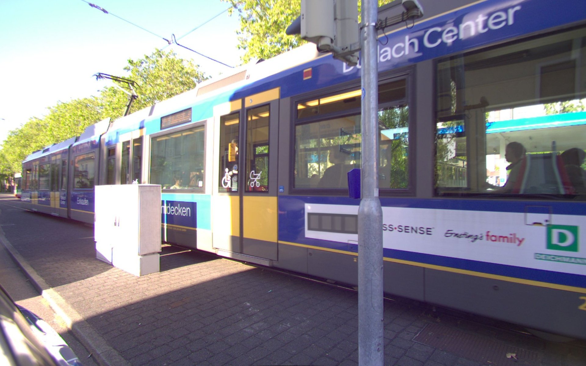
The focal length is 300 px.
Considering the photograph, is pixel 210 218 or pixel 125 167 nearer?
pixel 210 218

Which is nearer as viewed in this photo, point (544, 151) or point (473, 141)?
point (473, 141)

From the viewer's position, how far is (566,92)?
4005mm

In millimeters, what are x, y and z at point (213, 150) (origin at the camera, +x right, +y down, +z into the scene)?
(-1243, -513, 5077)

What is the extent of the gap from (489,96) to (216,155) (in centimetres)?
421

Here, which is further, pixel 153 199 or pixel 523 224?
pixel 153 199

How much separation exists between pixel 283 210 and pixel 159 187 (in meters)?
2.20

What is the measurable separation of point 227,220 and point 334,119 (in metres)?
2.95

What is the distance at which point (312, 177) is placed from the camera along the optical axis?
376 centimetres

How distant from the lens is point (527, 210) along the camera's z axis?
2.35 m

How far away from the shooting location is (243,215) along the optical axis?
4.58m

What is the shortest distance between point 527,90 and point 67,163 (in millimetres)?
13581

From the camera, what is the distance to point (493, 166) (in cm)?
257

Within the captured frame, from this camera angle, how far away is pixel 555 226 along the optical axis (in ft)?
7.37

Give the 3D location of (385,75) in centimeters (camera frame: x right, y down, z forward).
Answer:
(59, -63, 186)

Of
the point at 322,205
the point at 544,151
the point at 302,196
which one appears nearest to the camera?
the point at 322,205

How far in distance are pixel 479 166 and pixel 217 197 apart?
3686mm

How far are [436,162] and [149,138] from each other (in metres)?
6.12

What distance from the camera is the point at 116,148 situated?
821 cm

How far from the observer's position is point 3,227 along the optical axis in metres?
11.3

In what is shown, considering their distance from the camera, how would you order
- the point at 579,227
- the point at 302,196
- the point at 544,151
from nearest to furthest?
the point at 579,227 → the point at 302,196 → the point at 544,151

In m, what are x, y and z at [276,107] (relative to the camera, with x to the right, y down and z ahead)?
(-0.16, -1.00, 4.19)

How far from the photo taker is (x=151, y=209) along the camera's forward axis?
478 cm
